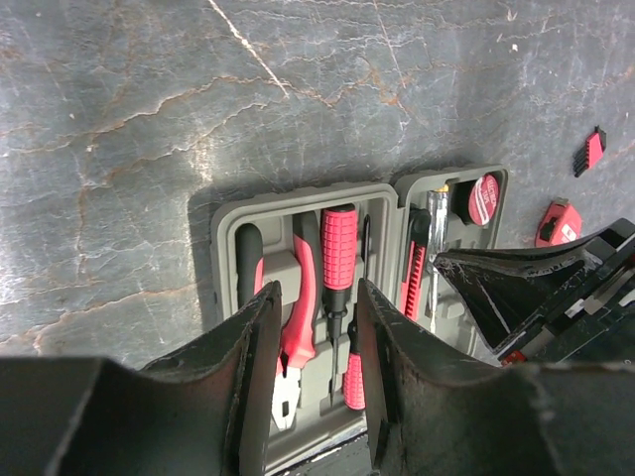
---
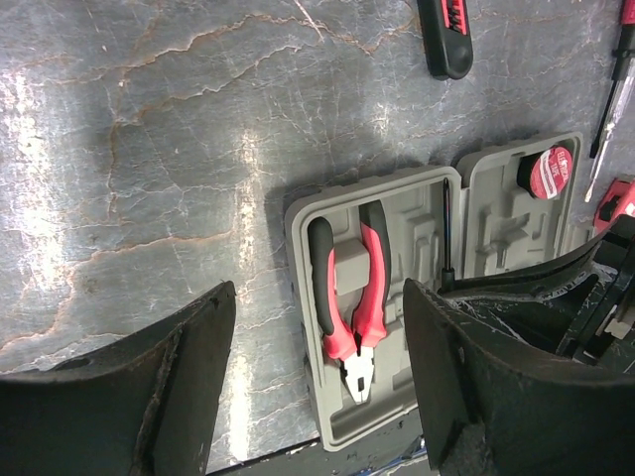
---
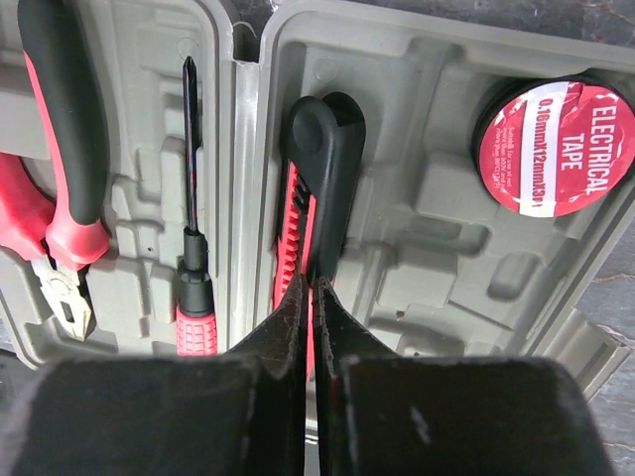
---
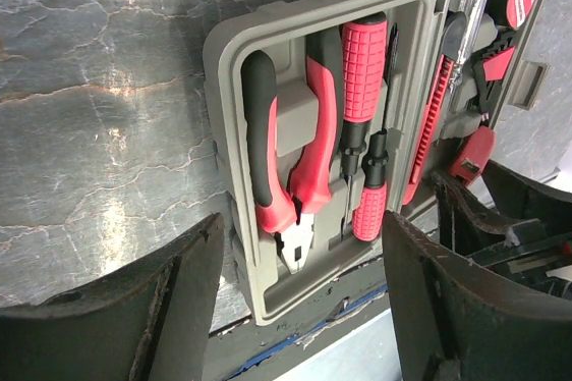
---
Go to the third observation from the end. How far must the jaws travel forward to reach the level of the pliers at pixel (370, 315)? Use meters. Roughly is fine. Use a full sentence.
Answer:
Counting only the direction the gripper points, the pliers at pixel (370, 315) are ahead of the jaw tips by 0.05 m.
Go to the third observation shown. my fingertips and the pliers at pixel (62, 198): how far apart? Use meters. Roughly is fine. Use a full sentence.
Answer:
The pliers at pixel (62, 198) sit 0.10 m from the gripper's fingertips.
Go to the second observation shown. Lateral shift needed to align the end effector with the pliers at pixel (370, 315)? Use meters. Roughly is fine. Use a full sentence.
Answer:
Relative to the jaws, the side-to-side position of the pliers at pixel (370, 315) is 0.03 m to the right.
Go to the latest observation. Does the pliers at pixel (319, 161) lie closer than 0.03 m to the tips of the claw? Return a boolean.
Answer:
False
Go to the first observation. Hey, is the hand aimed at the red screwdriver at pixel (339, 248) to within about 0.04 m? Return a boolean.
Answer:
False
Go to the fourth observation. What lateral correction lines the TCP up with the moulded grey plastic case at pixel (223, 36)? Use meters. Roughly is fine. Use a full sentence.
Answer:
To line the gripper up with the moulded grey plastic case at pixel (223, 36), it needs to move 0.03 m to the left.
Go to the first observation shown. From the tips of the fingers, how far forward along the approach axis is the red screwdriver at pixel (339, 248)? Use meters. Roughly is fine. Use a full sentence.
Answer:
For the fingertips to be even with the red screwdriver at pixel (339, 248), the arm must advance 0.07 m.
